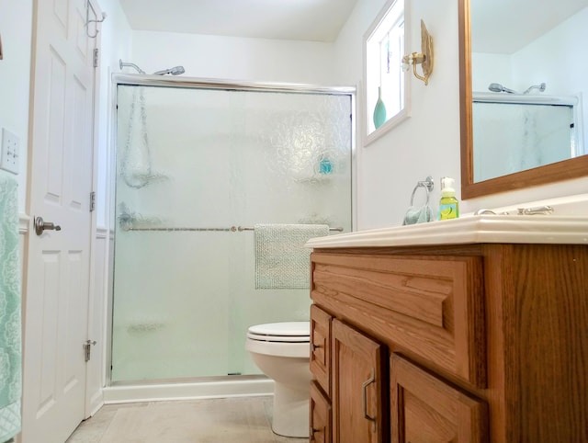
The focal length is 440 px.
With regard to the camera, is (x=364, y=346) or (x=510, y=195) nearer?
(x=364, y=346)

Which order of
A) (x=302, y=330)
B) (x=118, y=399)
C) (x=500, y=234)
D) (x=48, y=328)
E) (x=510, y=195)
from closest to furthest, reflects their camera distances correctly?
(x=500, y=234), (x=510, y=195), (x=48, y=328), (x=302, y=330), (x=118, y=399)

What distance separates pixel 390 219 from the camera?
2117mm

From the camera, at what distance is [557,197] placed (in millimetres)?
994

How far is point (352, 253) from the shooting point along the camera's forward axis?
102cm

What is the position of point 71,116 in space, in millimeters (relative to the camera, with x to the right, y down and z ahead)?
(-927, -438, 1812)

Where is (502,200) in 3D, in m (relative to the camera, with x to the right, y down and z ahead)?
(0.57, -0.06, 1.20)

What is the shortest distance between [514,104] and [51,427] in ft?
6.32

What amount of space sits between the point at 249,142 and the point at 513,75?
168 cm

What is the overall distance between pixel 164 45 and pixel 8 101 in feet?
6.51

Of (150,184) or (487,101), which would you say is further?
(150,184)

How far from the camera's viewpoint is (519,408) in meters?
0.49

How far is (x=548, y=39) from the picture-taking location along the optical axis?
3.53 ft

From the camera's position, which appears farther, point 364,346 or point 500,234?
point 364,346

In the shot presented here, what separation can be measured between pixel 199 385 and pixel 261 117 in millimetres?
1593

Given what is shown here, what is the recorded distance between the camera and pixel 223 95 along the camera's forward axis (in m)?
2.62

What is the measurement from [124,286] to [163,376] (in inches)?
21.7

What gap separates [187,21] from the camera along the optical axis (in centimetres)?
296

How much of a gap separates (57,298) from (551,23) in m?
1.84

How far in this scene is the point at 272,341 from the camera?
186cm

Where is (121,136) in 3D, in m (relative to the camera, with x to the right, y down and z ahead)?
(-0.98, -0.48, 2.47)

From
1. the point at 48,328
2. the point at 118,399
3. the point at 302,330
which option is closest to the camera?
the point at 48,328

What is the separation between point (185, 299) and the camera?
2.55 meters
